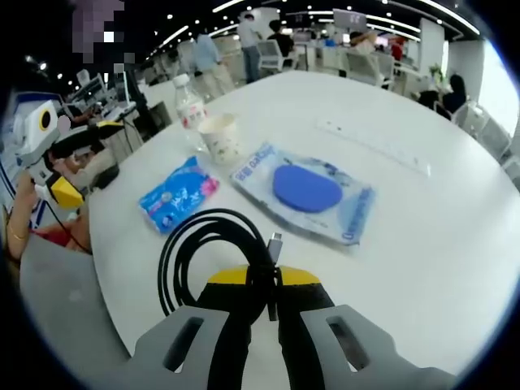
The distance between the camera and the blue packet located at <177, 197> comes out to 25.4 cm.
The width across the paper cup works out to 5.5 cm.
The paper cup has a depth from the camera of 25.6 cm.
